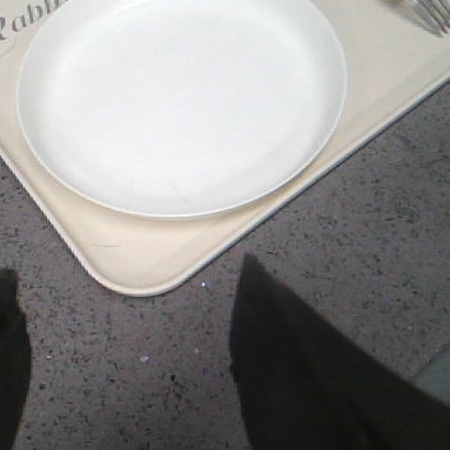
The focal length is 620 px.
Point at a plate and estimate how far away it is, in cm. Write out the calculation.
Location: (182, 87)
Edge pixels: (18, 89), (346, 89)
Size in pixels = 346 - 18 = 328 px
True size ≈ 18.1 cm
Depth = focal length · true size / size in pixels = 620 · 18.1 / 328 = 34.2 cm
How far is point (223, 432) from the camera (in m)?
0.267
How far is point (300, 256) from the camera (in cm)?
30.3
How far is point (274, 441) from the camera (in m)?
0.099
